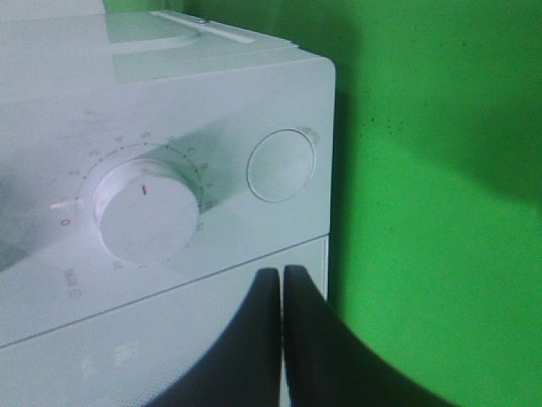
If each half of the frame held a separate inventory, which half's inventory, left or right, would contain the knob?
left

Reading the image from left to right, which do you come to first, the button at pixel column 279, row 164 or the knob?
the knob

